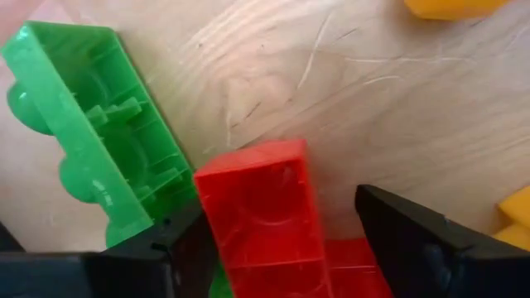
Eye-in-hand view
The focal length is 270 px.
Coming at the yellow block seen at 435,12 from the side opposite the red two-stud block seen at 252,185: is that the left or right in the camera image?
right
If we want the green block seen at 79,99 and the yellow block seen at 435,12 less likely to touch, which way should the yellow block seen at 435,12 be nudged sideways in the picture, right or left?
right
Which side of the red two-stud block seen at 252,185, right or left as the camera sees it, would you poke so that it slides closer to the green block seen at 79,99?
right
If you convert top-origin pixel y to y-up coordinates using y' = height - y, which has the smaller y', the green block seen at 79,99 or the red two-stud block seen at 252,185?
the red two-stud block
